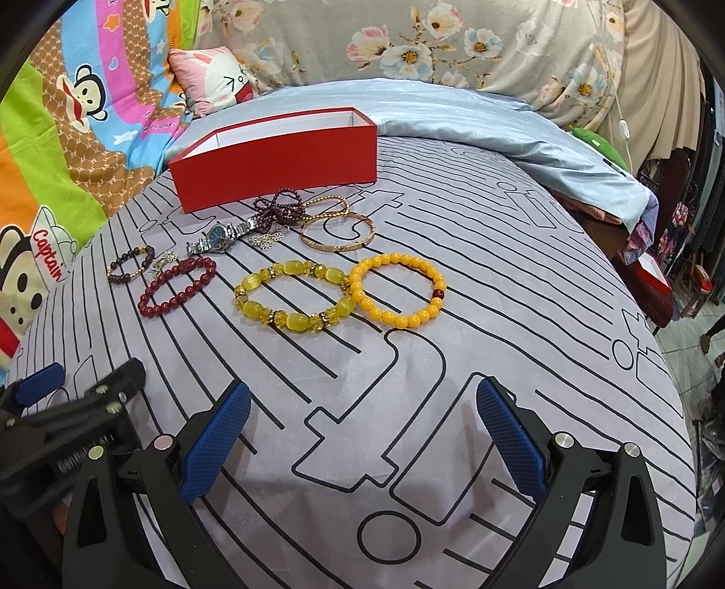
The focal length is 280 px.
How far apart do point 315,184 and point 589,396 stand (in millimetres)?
309

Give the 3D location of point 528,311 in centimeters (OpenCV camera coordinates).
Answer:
(10.8, 0.4, 16.3)

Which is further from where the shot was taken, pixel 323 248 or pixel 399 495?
pixel 323 248

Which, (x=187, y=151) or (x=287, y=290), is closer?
(x=287, y=290)

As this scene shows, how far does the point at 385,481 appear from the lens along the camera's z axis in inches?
4.08

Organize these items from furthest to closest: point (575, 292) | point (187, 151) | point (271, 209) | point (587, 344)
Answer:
point (187, 151) → point (271, 209) → point (575, 292) → point (587, 344)

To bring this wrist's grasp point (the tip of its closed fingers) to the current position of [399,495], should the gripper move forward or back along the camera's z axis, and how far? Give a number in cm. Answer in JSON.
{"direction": "back", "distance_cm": 3.0}

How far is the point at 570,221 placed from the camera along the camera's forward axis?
0.249m

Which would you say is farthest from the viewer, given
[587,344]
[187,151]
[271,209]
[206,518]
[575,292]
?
[187,151]

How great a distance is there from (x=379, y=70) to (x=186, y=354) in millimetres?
1283

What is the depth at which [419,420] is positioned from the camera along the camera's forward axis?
0.122 metres

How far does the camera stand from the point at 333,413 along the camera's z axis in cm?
12.5

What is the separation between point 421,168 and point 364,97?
1.857ft

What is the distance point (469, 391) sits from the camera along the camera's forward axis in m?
0.131

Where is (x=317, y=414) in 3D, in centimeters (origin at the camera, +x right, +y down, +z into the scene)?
(-2.2, 5.2, 12.5)

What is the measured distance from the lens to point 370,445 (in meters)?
0.115

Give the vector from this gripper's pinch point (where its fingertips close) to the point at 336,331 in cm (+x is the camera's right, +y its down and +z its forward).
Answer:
(-1.6, -2.2, 2.9)

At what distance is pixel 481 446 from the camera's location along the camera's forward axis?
112 mm

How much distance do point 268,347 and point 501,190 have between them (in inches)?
11.78

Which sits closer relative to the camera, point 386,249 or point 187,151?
point 386,249

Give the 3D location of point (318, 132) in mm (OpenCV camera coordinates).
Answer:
(-45, -173, 241)

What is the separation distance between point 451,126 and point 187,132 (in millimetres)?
635

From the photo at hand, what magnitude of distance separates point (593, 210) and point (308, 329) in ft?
1.940

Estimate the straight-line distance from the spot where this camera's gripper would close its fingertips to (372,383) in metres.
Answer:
0.008

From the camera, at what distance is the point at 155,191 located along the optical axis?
0.338 metres

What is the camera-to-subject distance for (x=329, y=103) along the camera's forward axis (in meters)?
0.594

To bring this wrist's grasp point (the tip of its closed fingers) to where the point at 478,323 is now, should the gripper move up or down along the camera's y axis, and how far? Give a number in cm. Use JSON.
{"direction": "up", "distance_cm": 2.5}
